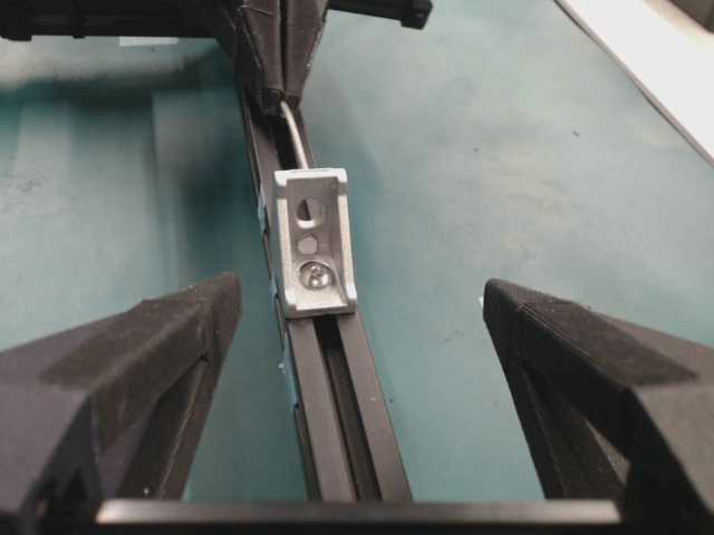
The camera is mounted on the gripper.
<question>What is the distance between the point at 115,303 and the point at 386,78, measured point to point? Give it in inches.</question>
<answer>7.4</answer>
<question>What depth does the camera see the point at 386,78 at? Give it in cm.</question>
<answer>35.3</answer>
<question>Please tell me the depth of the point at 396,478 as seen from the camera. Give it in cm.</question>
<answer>15.2</answer>
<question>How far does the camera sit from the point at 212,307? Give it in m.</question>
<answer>0.146</answer>
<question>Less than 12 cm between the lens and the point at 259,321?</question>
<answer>no</answer>
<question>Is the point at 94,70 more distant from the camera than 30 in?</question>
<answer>no</answer>
